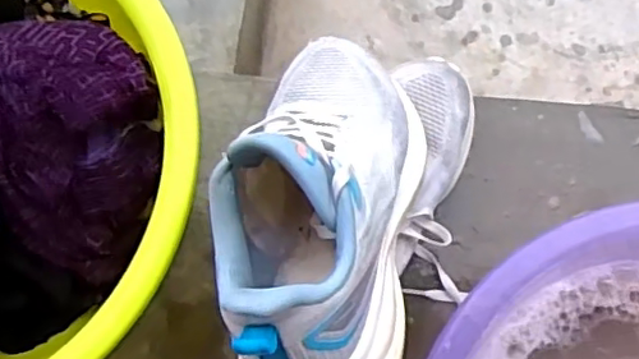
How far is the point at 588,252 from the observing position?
1.632 ft

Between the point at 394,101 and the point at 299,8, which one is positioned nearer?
the point at 394,101

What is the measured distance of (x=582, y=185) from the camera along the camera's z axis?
562 millimetres

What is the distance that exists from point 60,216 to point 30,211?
0.019 m

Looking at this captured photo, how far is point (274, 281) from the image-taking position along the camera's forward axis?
1.441 ft

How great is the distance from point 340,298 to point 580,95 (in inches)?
26.57

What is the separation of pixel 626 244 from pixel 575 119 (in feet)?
0.391

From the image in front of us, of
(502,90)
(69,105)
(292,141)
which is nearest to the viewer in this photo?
(292,141)

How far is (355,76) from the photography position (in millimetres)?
505

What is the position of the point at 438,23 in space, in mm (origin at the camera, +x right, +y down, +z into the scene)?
(164, -213, 971)

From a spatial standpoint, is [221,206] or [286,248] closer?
[221,206]

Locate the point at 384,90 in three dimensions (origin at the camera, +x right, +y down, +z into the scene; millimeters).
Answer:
(45, -62, 496)

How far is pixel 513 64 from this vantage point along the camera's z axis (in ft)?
3.099

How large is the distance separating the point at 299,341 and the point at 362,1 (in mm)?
710

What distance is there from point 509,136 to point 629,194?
10.6 cm

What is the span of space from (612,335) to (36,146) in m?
0.413

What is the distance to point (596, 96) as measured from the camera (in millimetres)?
921

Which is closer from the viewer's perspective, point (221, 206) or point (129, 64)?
point (221, 206)

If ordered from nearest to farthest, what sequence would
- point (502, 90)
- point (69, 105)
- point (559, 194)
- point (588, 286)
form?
point (69, 105) < point (588, 286) < point (559, 194) < point (502, 90)

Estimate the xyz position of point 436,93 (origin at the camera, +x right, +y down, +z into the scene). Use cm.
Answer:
(8.7, -6.4, 53.0)

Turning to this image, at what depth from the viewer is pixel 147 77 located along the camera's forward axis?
480 millimetres

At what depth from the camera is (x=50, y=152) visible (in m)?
0.479

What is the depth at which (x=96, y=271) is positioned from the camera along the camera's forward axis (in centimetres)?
53.6
